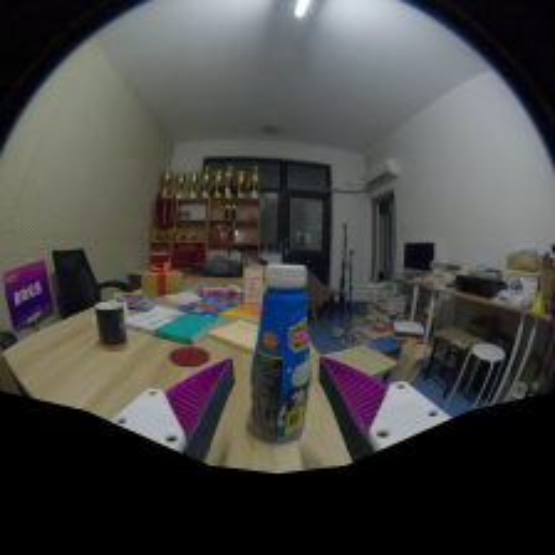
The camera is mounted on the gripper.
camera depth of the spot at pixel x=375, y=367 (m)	0.90
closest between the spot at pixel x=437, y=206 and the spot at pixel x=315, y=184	spot at pixel x=437, y=206
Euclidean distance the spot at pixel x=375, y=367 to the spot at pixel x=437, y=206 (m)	2.12
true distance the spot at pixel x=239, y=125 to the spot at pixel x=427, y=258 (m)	3.32
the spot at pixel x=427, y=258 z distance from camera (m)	2.14
